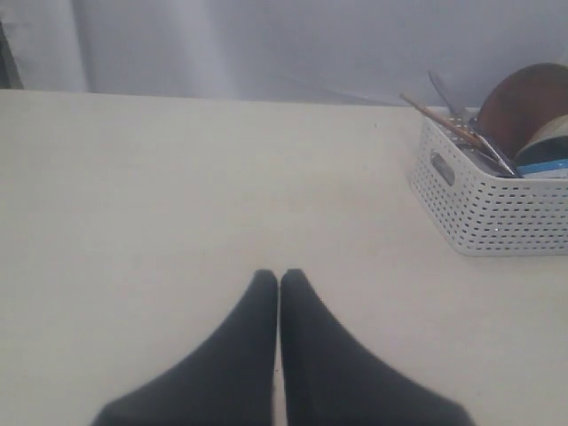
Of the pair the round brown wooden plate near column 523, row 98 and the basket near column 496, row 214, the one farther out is the round brown wooden plate.
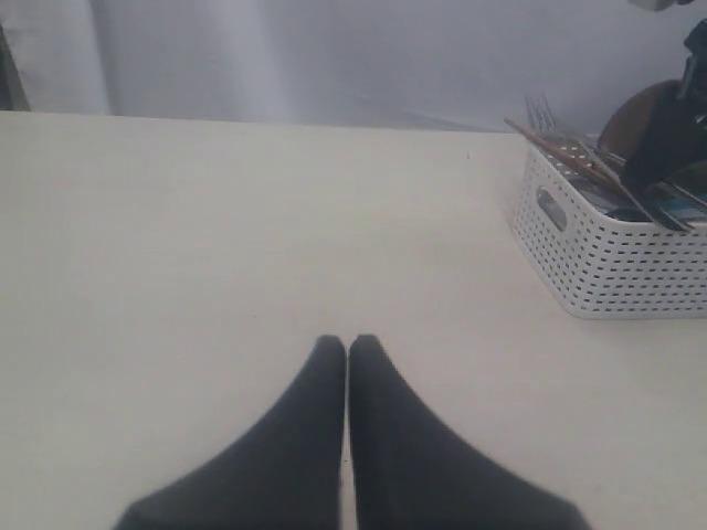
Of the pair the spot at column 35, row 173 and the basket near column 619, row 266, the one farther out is the spot at column 35, row 173.
